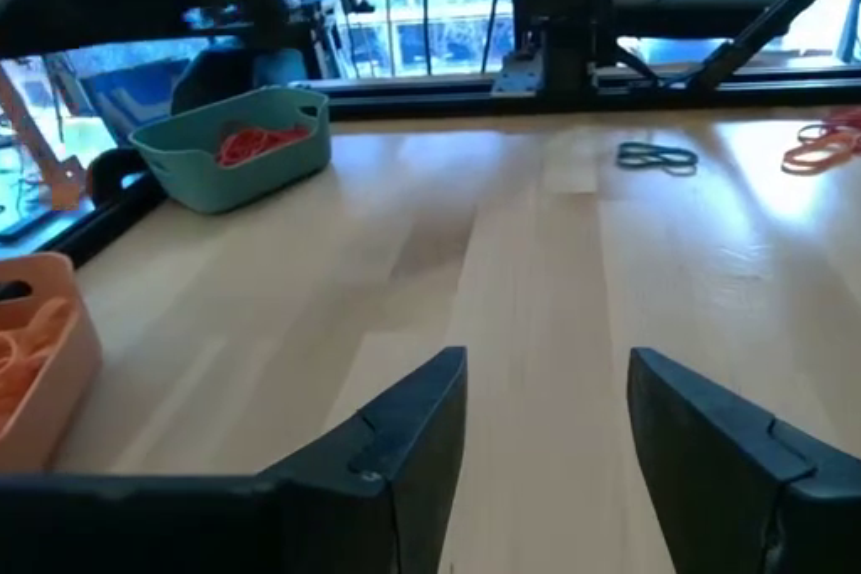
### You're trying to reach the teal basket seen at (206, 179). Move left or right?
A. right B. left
B

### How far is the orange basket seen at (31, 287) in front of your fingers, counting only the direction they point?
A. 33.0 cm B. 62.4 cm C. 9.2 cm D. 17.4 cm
D

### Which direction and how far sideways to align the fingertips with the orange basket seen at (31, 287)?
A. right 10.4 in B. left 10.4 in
B

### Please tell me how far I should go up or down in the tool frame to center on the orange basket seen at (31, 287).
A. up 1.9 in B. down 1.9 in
B

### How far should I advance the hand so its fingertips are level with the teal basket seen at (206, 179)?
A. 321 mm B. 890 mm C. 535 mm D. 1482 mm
A

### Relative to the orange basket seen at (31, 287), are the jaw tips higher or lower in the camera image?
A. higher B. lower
B

